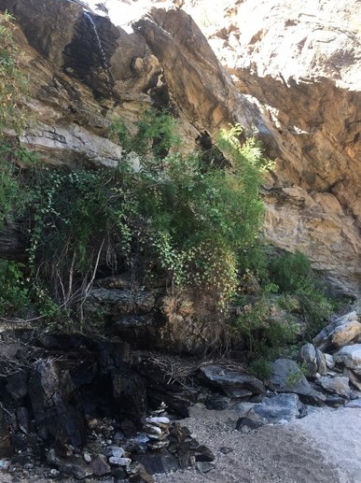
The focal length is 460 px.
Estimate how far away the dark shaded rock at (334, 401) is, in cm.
644.7
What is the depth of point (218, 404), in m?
6.27
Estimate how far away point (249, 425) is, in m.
5.66
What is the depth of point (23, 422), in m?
5.09
